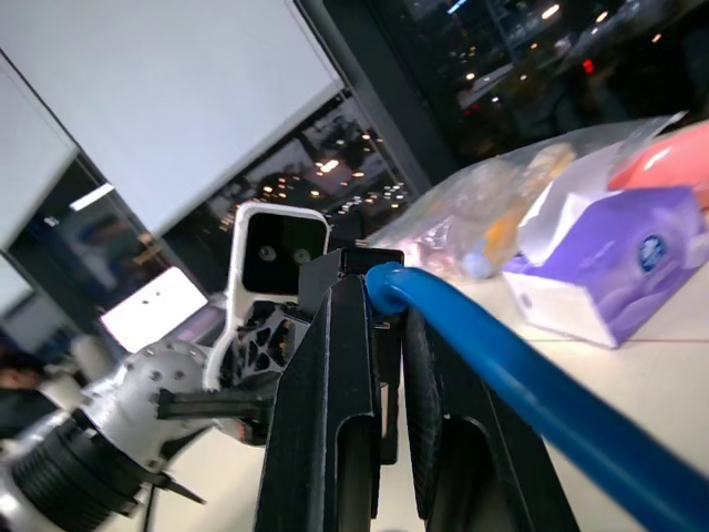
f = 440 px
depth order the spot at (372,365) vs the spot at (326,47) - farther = spot at (326,47)
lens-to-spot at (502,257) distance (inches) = 18
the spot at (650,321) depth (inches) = 12
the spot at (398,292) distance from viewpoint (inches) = 3
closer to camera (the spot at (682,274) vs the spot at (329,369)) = spot at (329,369)
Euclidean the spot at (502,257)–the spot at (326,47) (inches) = 32
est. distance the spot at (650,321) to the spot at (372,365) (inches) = 12
